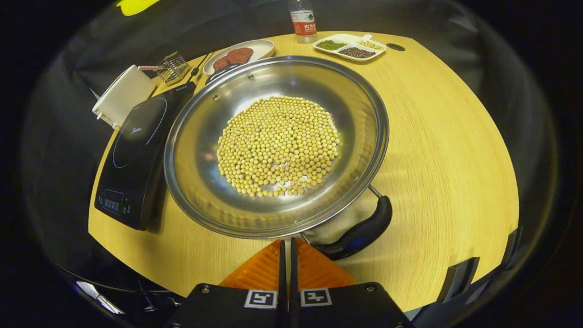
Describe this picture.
A gripper faces a pan of small round yellow beans on a wooden table, with a black cooktop, a bottle and dishes of food around it.
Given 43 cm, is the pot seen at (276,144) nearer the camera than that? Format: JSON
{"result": true}
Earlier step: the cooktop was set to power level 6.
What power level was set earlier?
Level 6
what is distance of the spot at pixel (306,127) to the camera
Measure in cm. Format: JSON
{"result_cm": 22.5}
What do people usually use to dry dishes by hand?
A dish towel
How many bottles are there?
Just one
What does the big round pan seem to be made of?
It seems to be made of shiny metal, with a black handle.
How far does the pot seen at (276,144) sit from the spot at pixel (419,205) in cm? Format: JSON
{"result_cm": 20.1}
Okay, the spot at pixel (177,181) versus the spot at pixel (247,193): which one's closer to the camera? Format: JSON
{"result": "spot at pixel (177,181)"}
